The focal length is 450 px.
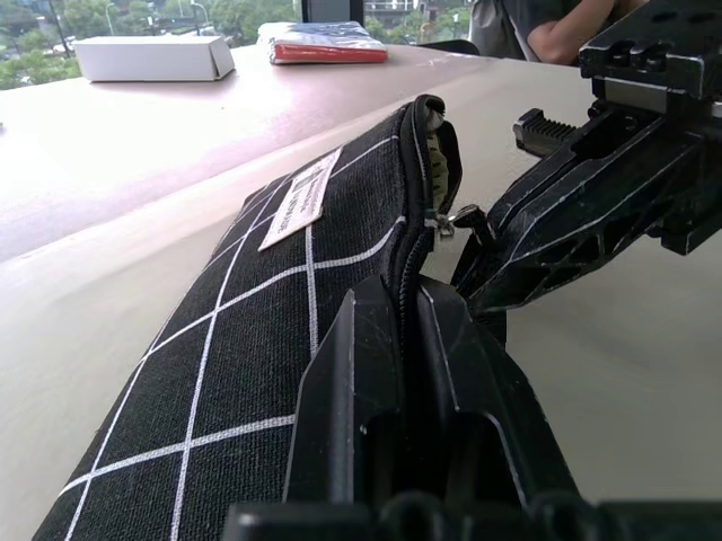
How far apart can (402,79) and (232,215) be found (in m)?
0.315

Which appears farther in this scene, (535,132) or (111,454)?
(535,132)

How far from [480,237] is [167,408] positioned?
0.097 metres

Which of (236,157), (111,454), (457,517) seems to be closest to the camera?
(457,517)

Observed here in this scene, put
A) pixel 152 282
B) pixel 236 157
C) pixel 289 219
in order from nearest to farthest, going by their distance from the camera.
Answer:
1. pixel 289 219
2. pixel 152 282
3. pixel 236 157

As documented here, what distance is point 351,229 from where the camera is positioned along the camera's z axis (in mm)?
126

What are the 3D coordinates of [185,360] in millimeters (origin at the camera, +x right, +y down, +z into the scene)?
(-49, 25, 124)

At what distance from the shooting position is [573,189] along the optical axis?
0.406 ft

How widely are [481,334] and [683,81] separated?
0.329 feet

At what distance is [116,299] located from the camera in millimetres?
180

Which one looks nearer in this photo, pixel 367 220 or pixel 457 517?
pixel 457 517

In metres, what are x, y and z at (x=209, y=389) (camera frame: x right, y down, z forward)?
(-0.037, 0.029, 0.110)

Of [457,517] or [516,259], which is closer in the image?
[457,517]

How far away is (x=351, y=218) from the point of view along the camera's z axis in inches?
5.08

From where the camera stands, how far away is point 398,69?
0.511 metres

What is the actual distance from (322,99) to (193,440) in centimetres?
36.4

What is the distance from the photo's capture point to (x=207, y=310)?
0.138m

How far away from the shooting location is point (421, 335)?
3.04 inches

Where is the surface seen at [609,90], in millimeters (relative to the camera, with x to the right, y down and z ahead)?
(79, -57, 139)

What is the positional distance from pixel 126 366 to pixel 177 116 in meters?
0.285

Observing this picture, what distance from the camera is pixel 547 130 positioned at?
19.1cm

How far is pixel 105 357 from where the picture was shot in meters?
0.154

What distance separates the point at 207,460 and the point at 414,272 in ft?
0.201
